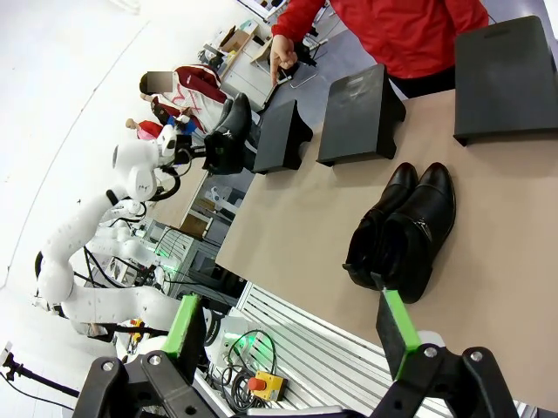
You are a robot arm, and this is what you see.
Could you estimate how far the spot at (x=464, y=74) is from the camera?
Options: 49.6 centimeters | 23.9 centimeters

49.6 centimeters

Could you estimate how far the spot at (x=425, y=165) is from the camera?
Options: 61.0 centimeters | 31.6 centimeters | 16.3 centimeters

61.0 centimeters

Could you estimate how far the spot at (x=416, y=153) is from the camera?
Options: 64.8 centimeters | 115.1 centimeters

64.8 centimeters

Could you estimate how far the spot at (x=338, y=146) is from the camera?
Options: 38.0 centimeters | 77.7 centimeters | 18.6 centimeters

77.7 centimeters

